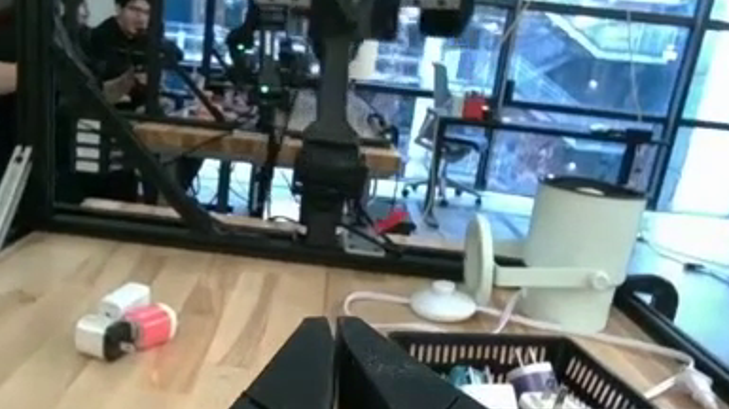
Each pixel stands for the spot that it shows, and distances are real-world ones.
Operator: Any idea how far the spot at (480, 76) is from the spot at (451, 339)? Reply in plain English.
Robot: 426.1 centimetres or so.
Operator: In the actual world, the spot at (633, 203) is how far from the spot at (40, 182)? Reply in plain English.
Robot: The distance is about 66.7 centimetres.
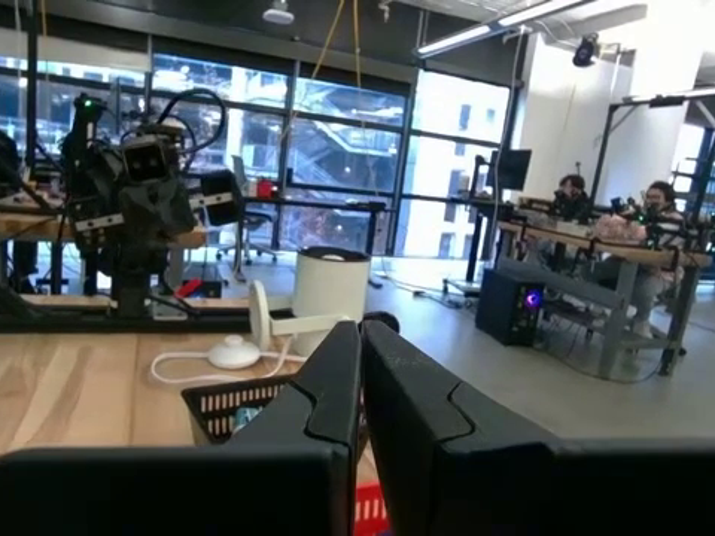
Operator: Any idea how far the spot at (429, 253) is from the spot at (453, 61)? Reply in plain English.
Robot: 194.9 centimetres or so.
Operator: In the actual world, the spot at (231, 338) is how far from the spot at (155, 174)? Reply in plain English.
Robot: The distance is about 24.3 centimetres.
